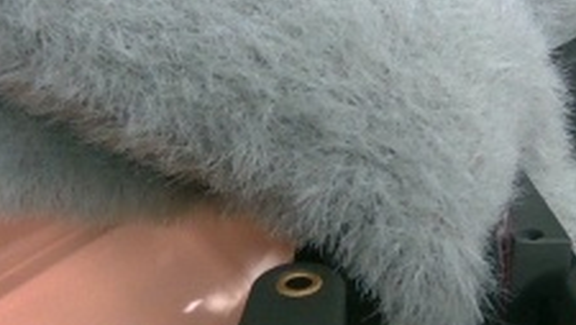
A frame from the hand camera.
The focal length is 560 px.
From the camera, how far is the surface at (510, 154) (metres)? Round it. -> 0.08 m.
From the camera, how far is the surface at (318, 170) (metres)? Round it. -> 0.07 m.
From the camera, how far is the surface at (295, 95) (metres)? Round it. -> 0.07 m.
From the camera, how far is the surface at (331, 262) (metres)? Round it. -> 0.08 m.
From the camera, how far is the surface at (446, 165) (metres)? Round it. -> 0.07 m.
From the camera, how far is the surface at (198, 244) (metres)? Round it. -> 0.30 m.
What distance separates the surface at (241, 275) from the camera (metres)? Round it. -> 0.29 m.
